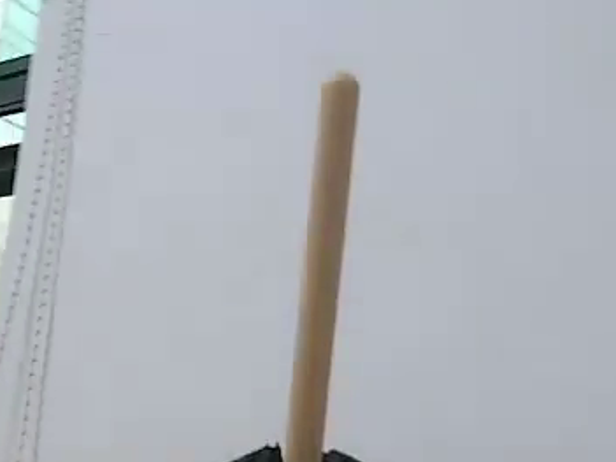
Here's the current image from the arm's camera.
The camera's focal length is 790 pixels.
Question: please estimate depth for the spot at (599,338)
(A) 25.7 centimetres (B) 46.1 centimetres (C) 14.3 centimetres
Answer: B

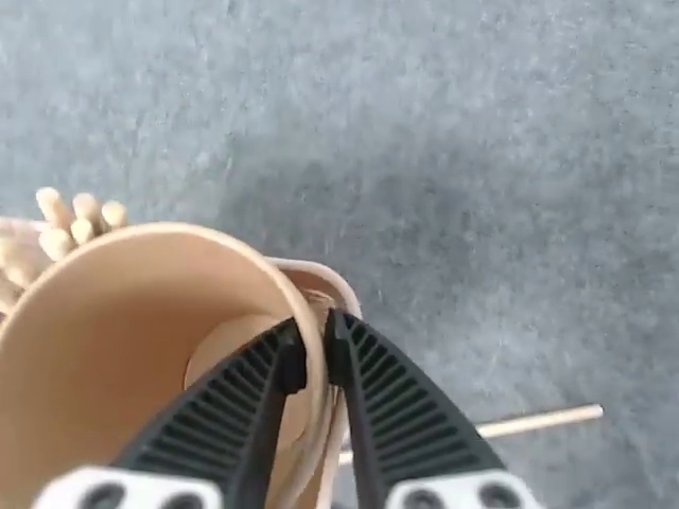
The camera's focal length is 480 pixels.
Question: please estimate depth for the spot at (529,290)
(A) 45.1 centimetres (B) 24.8 centimetres
Answer: B

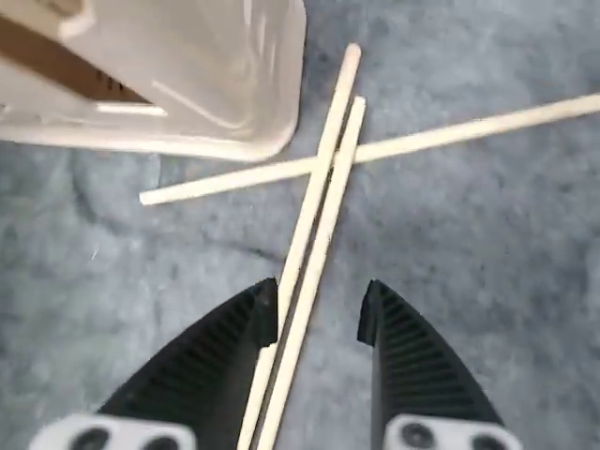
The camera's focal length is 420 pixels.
Question: please estimate depth for the spot at (569,425)
(A) 15.5 centimetres (B) 10.2 centimetres (C) 6.7 centimetres
Answer: A

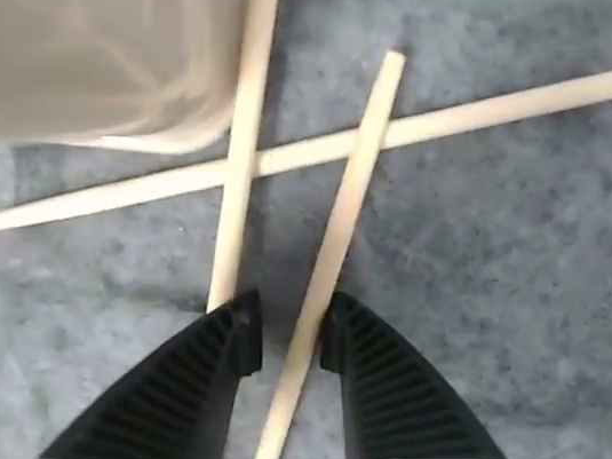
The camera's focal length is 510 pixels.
Question: please estimate depth for the spot at (534,182)
(A) 11.6 centimetres (B) 22.9 centimetres
Answer: A

